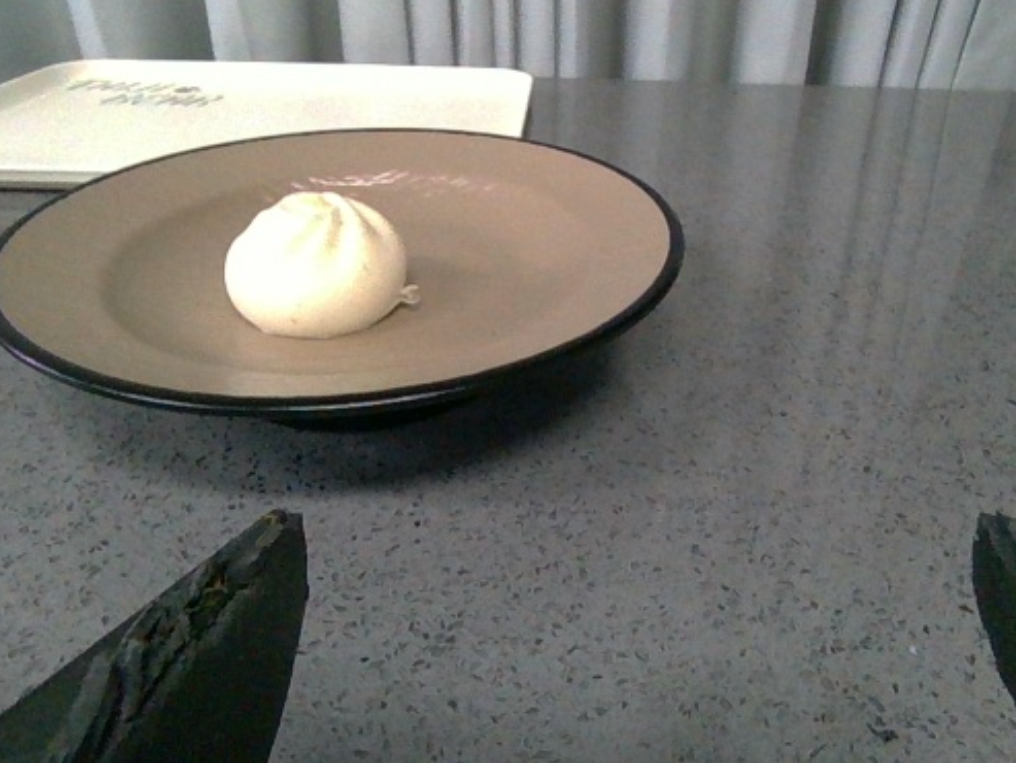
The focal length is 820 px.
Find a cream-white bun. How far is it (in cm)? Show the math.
Pixel: (318, 264)
Edges: (228, 286), (400, 243)
Apparent size = √((400 - 228)² + (286 - 243)²) = 177 px
True size ≈ 5.5 cm
Distance = focal length · true size / apparent size = 820 · 5.5 / 177 = 25.5 cm
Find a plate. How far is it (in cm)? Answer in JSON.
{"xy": [543, 248], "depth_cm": 31.3}
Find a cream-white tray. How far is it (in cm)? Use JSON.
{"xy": [66, 124], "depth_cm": 55.5}
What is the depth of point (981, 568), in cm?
9.9
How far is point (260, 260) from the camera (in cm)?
25.2
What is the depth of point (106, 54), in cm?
69.4
